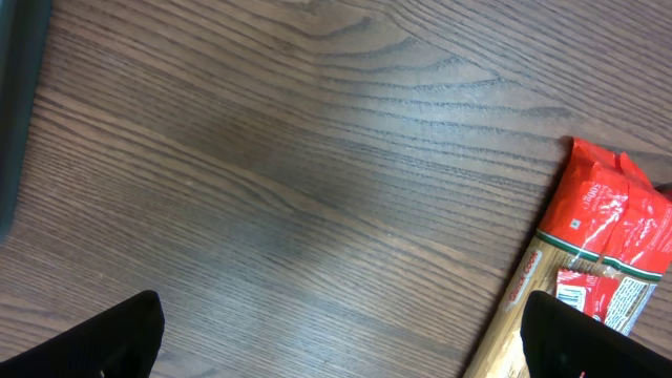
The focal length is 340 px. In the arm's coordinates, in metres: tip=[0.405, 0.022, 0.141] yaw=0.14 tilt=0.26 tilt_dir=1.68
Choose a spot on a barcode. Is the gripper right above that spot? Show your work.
Barcode: pixel (570, 293)
Where the gripper would land: (334, 197)
Gap right in the picture ≈ 0.150 m
Gap up in the picture ≈ -0.052 m
Picture right, in the arm's axes = (cos(yaw), sin(yaw)) = (cos(0.14), sin(0.14)) = (0.990, 0.140)
Picture up, in the arm's axes = (-sin(yaw), cos(yaw)) = (-0.140, 0.990)
Move = gap right · picture right + gap up · picture up = 0.150 · (0.990, 0.140) + (-0.052) · (-0.140, 0.990) = (0.156, -0.030) m
New position = tip + move = (0.405, 0.022) + (0.156, -0.030) = (0.561, -0.008) m
Distance to move = √(0.156² + (-0.030)²) = 0.159 m
Lined up (within 0.02 m)? 0.159 ≥ 0.02, so no
